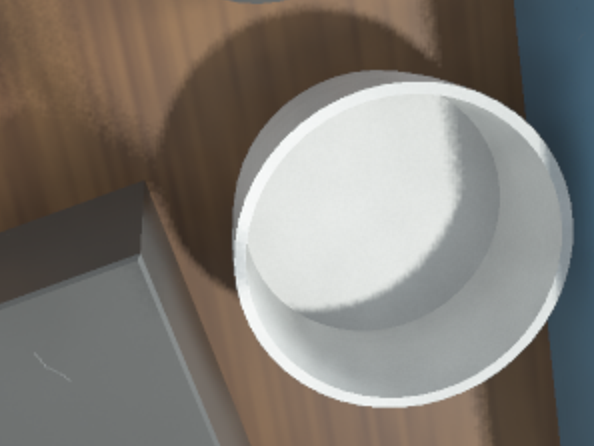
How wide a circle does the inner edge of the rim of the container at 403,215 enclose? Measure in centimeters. 6.4
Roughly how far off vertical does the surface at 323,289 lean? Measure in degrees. 90
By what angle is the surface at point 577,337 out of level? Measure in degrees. 90
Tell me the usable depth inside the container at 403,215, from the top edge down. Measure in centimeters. 3.0
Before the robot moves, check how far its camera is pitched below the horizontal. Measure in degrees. 71
